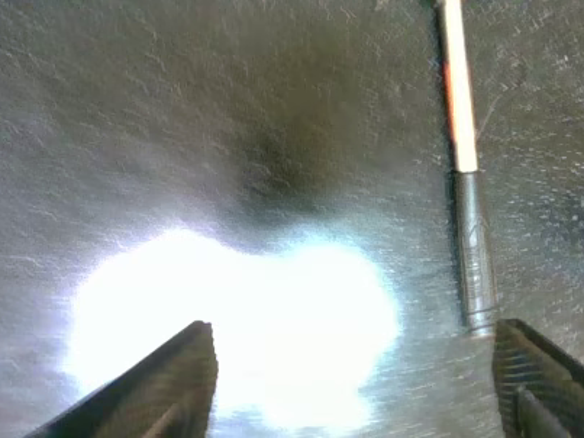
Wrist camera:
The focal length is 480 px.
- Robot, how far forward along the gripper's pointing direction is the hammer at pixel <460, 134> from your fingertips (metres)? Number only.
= 0.142
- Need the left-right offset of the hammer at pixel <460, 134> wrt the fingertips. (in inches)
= right 1.9
